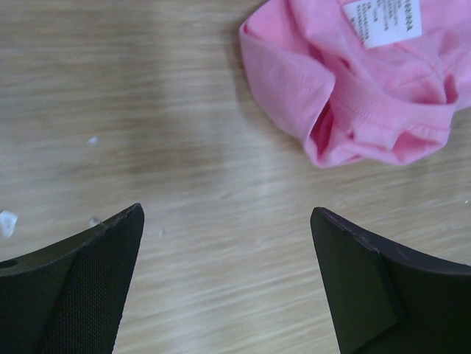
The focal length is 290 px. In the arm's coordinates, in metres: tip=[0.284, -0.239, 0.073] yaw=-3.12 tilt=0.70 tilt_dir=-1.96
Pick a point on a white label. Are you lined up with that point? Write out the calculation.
White label: at (381, 22)
Where the gripper would land if lowered vertically: (203, 184)
Error right in the picture ≈ 0.107 m
Error up in the picture ≈ 0.106 m
Picture right, in the arm's axes = (cos(yaw), sin(yaw)) = (cos(-3.12), sin(-3.12)) = (-1.000, -0.022)
Picture up, in the arm's axes = (-sin(yaw), cos(yaw)) = (0.022, -1.000)
Move = error right × picture right + error up × picture up = 0.107 × (-1.000, -0.022) + 0.106 × (0.022, -1.000) = (-0.105, -0.108) m
Target = tip + move = (0.284, -0.239) + (-0.105, -0.108) = (0.179, -0.347) m
Distance to move = √((-0.105)² + (-0.108)²) = 0.151 m
Lined up (within 0.02 m)? 0.151 ≥ 0.02, so no
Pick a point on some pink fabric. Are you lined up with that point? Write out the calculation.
Pink fabric: at (354, 102)
Where the gripper would land if lowered vertically: (203, 184)
Error right in the picture ≈ 0.079 m
Error up in the picture ≈ 0.056 m
Picture right, in the arm's axes = (cos(yaw), sin(yaw)) = (cos(-3.12), sin(-3.12)) = (-1.000, -0.022)
Picture up, in the arm's axes = (-sin(yaw), cos(yaw)) = (0.022, -1.000)
Move = error right × picture right + error up × picture up = 0.079 × (-1.000, -0.022) + 0.056 × (0.022, -1.000) = (-0.078, -0.058) m
Target = tip + move = (0.284, -0.239) + (-0.078, -0.058) = (0.206, -0.297) m
Distance to move = √((-0.078)² + (-0.058)²) = 0.097 m
Lined up (within 0.02 m)? 0.097 ≥ 0.02, so no
